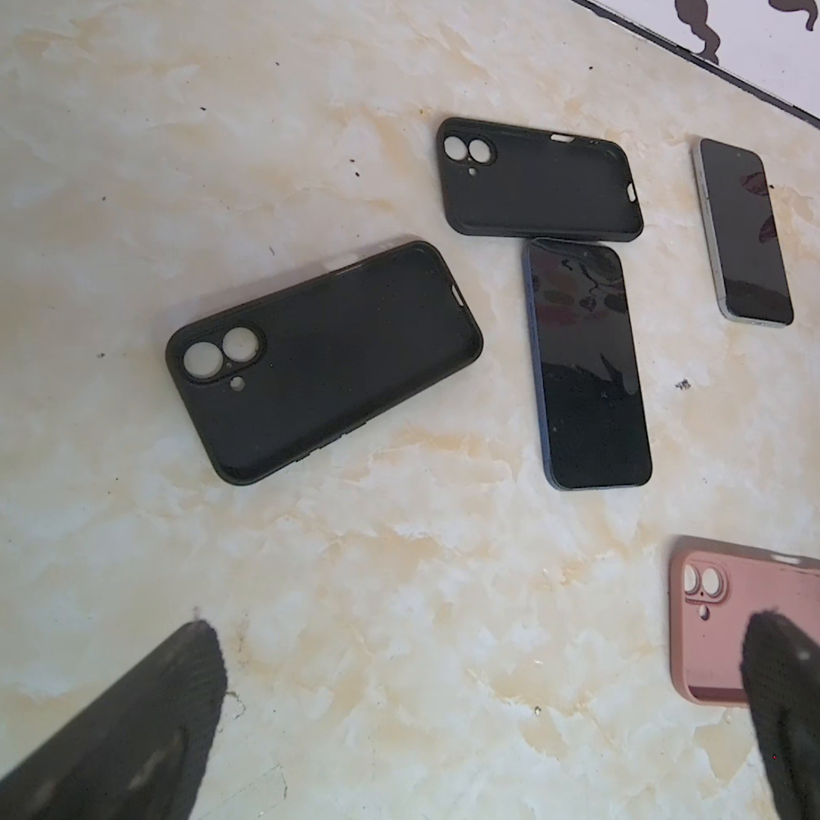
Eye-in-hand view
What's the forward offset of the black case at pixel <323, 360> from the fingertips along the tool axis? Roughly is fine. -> 0.18 meters.
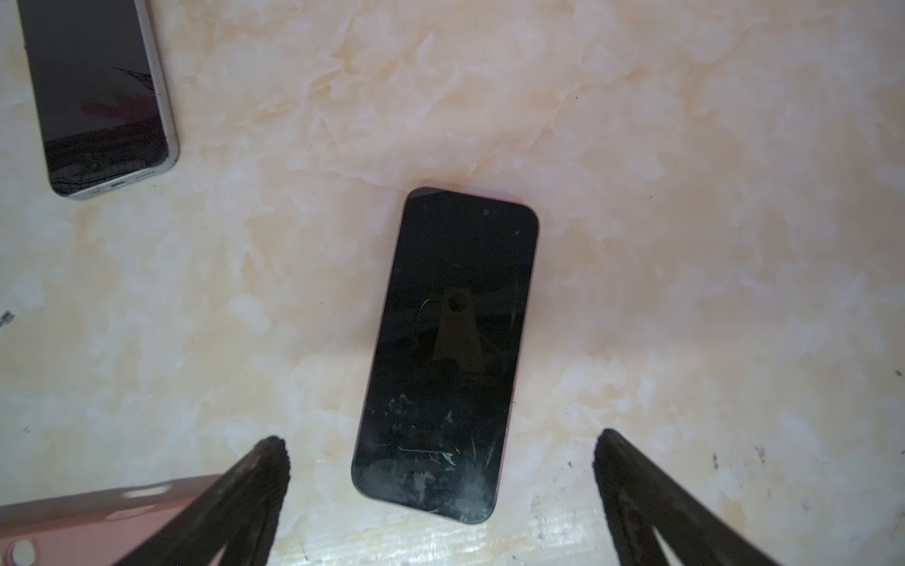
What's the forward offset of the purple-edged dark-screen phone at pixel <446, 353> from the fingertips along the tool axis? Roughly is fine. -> 0.06 meters.
